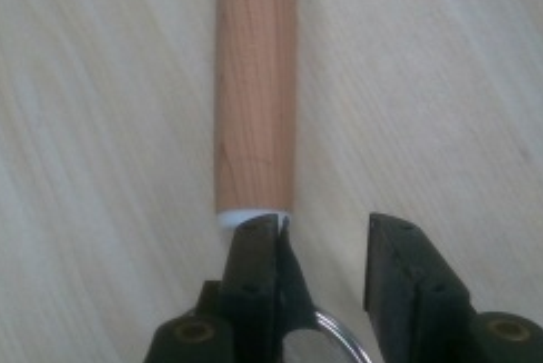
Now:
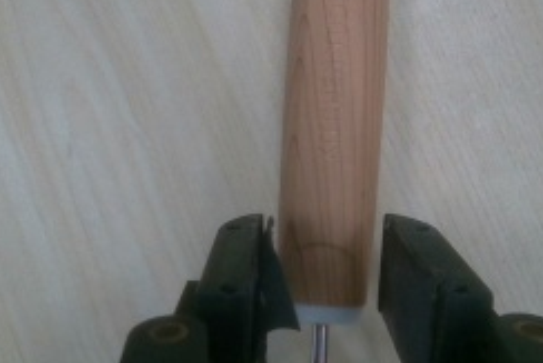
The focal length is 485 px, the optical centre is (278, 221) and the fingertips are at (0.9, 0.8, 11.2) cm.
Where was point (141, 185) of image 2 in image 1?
[102, 146]
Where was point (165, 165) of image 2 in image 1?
[122, 126]
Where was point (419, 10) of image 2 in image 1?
out of view
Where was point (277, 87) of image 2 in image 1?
[212, 52]
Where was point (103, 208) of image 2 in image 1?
[68, 166]
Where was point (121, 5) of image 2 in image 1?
out of view
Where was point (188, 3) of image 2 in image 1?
out of view
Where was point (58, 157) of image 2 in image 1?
[29, 127]
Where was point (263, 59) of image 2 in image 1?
[201, 30]
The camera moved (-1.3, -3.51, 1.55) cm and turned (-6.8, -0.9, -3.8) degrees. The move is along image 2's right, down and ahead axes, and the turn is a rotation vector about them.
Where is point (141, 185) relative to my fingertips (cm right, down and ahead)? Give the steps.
In image 1: (102, 146)
Lens distortion: small
With the camera's turn undone = (102, 146) rotated by (6.8, 0.9, 3.8) degrees = (113, 75)
Parallax in y = 75 - 185 = -110 px
Pixels from centre = 75 - 221 = -146 px
Depth = (focal length * move down - pixels from centre * move ahead) / parallax = (485 * (-3.51) - (-146) * 1.55) / (-110) = (-1702.35 - (-226.3)) / (-110) = -1476.05 / (-110) = 13.4 cm
Right of the camera = (x - centre x) * depth / focal length = (141 - 278) * 13.4 / 485 = -3.8 cm
Down from the camera = (y - centre y) * depth / focal length = (185 - 221) * 13.4 / 485 = -1.0 cm
From the fingertips = (right, down, depth) - fingertips = (-3.8, -1.0, 13.4) - (0.9, 0.8, 11.2) = (-4.7, -1.8, 2.2) cm
If I closed now, would that point be between the fingertips? no
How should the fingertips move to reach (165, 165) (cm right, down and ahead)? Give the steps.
In image 1: (122, 126)
Lens distortion: small
With the camera's turn undone = (122, 126) rotated by (6.8, 0.9, 3.8) degrees = (134, 55)
Parallax in y = 55 - 165 = -110 px
Pixels from centre = 55 - 221 = -166 px
Depth = (focal length * move down - pixels from centre * move ahead) / parallax = (485 * (-3.51) - (-166) * 1.55) / (-110) = (-1702.35 - (-257.3)) / (-110) = -1445.05 / (-110) = 13.1 cm
Right of the camera = (x - centre x) * depth / focal length = (165 - 278) * 13.1 / 485 = -3.1 cm
Down from the camera = (y - centre y) * depth / focal length = (165 - 221) * 13.1 / 485 = -1.5 cm
From the fingertips = (right, down, depth) - fingertips = (-3.1, -1.5, 13.1) - (0.9, 0.8, 11.2) = (-4.0, -2.3, 1.9) cm
If I closed now, would that point be between the fingertips? no
